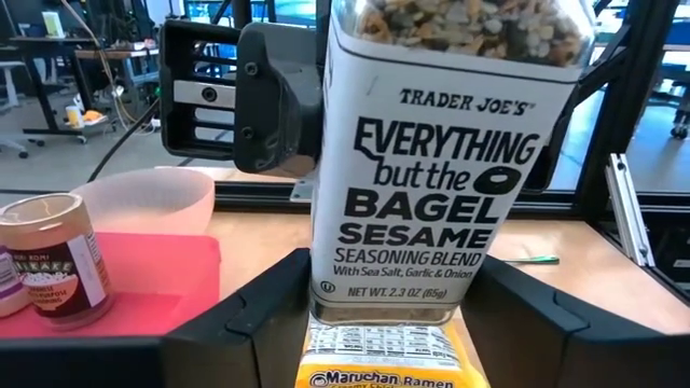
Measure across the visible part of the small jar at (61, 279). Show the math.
Physical span: about 12.1 cm
Endpoints: (34, 197), (77, 327)
Span in the image = sqrt((77 - 34)^2 + (327 - 197)^2) = 137 px
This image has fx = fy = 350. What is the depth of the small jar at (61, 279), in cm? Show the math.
Distance = focal length * physical span / span in the image = 350 * 12.1 / 137 = 30.9 cm
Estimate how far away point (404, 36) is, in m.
0.053
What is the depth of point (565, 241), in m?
0.465
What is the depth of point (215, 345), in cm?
4.7
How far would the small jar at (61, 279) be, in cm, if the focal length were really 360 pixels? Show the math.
Distance = focal length * physical span / span in the image = 360 * 12.1 / 137 = 31.8 cm
